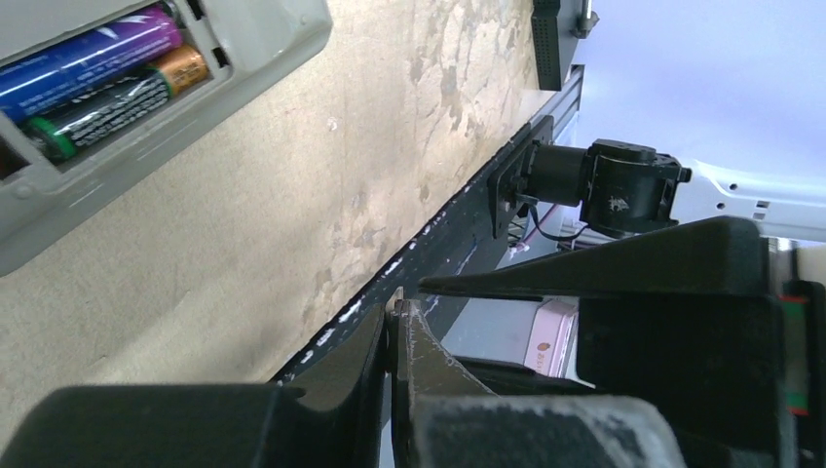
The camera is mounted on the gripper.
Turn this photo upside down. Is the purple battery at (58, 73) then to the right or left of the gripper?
right
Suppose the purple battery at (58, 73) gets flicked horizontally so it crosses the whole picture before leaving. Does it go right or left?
right
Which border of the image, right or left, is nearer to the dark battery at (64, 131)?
left
